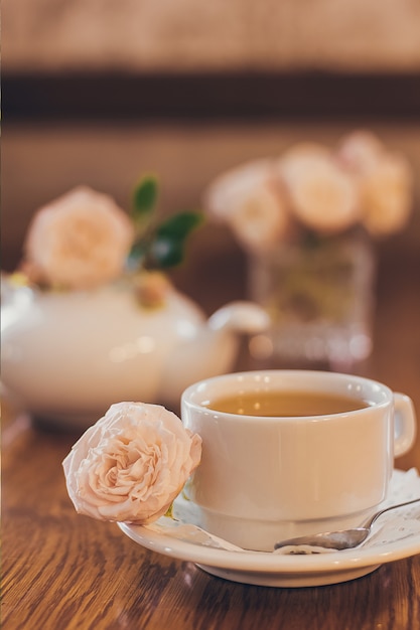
> I'd like the distance from the camera to the point at 261,339. Report lengths in mm. Tell me briefly.
The point at 261,339 lies at roughly 976mm from the camera.
> How far from the glass vase @ 315,302 is the rose in glass vase @ 315,243 (mm)? Use a full sentence.
The estimated distance from the glass vase @ 315,302 to the rose in glass vase @ 315,243 is 45mm.
> Figure out whether the white teacup @ 294,455 or the teapot spout @ 212,347 is nearer the camera. Use a full sentence.
Weighing the teapot spout @ 212,347 against the white teacup @ 294,455 for camera distance, the nearer is the white teacup.
> I'd like the distance from the camera to the glass vase @ 315,302. Report lengths in mm. Use a full sentence.
The distance from the camera to the glass vase @ 315,302 is 987mm.
